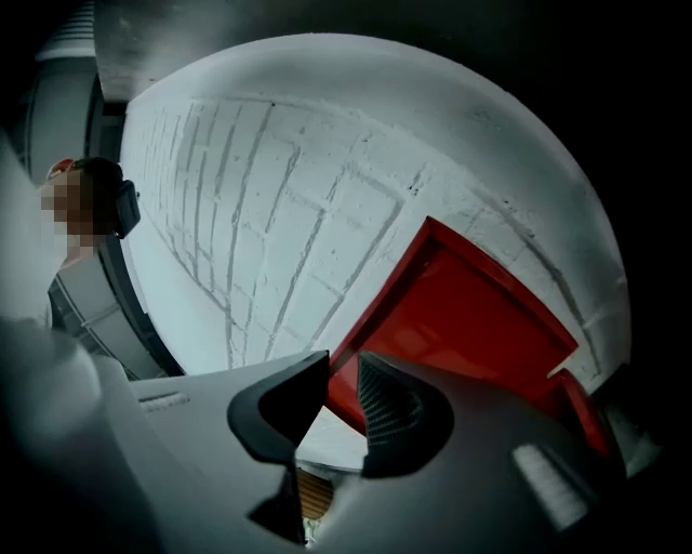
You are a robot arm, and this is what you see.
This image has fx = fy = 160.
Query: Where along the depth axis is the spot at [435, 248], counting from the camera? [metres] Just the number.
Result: 0.143
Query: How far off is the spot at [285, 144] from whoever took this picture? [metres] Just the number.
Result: 0.143
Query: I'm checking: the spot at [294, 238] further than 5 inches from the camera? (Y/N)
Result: Y
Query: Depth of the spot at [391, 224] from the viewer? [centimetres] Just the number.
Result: 14.4
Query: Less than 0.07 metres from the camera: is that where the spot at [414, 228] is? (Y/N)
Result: N
